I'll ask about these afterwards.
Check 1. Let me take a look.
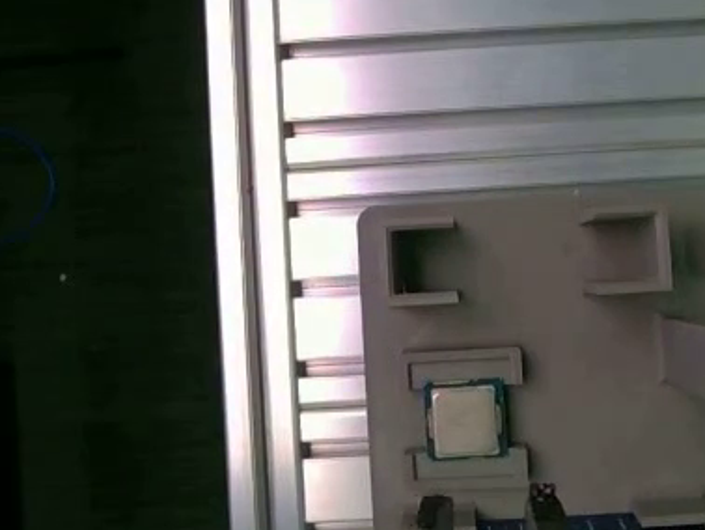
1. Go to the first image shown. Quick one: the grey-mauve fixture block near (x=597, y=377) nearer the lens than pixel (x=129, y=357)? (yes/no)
yes
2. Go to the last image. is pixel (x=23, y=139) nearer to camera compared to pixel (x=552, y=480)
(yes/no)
no
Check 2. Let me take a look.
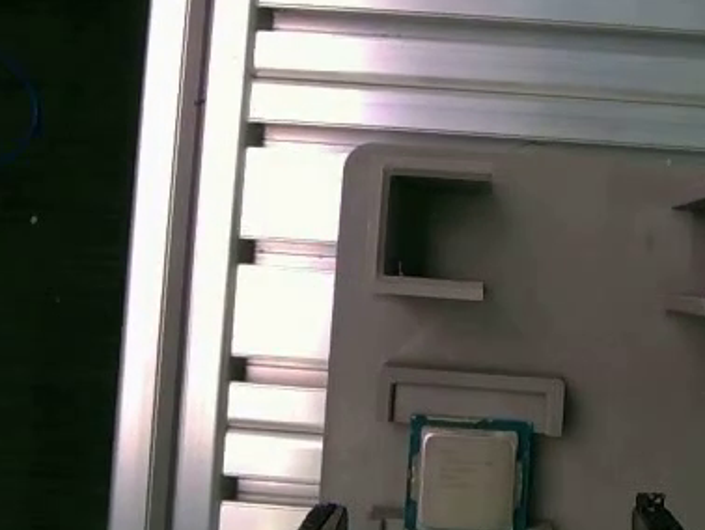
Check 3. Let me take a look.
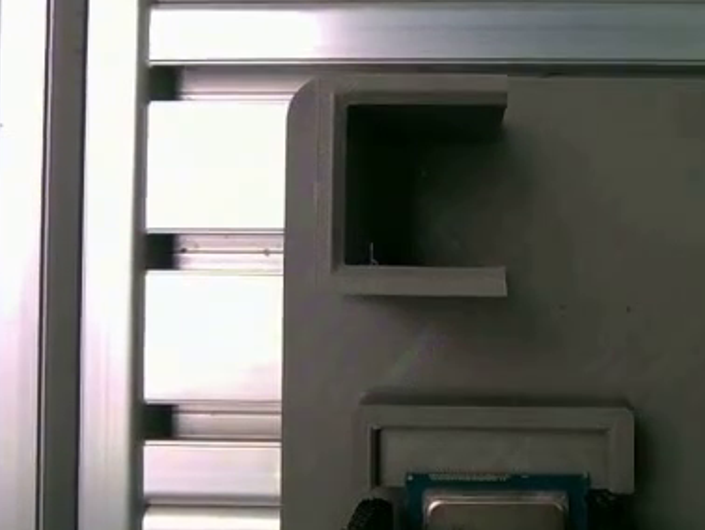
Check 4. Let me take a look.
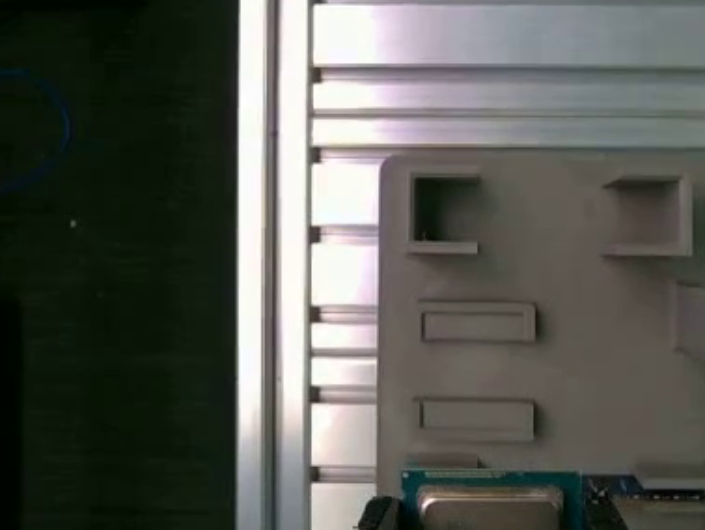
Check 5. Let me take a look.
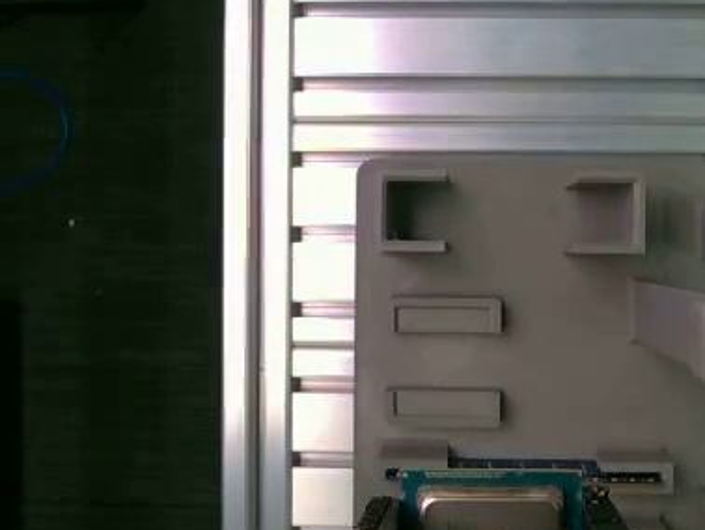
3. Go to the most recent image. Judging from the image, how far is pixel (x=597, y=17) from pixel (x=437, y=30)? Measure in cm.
8.5
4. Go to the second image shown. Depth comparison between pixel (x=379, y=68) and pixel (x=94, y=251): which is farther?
pixel (x=94, y=251)
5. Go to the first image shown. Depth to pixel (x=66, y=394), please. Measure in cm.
129.7
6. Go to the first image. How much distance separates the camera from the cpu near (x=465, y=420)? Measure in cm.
34.4
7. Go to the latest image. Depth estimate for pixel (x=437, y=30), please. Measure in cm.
38.5
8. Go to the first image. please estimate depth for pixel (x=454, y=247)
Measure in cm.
35.9
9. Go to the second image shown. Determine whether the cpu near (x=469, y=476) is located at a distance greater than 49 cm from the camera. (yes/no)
no
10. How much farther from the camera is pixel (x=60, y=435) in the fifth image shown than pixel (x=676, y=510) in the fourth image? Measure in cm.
100.9
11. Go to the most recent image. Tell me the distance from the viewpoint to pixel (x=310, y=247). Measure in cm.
39.9
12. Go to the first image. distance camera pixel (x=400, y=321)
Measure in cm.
36.3
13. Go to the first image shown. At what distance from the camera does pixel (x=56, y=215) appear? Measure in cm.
130.4
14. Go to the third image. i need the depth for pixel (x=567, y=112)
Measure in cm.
16.1
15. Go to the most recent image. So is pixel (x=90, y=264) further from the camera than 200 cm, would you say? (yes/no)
no
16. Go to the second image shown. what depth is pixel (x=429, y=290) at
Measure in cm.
20.2
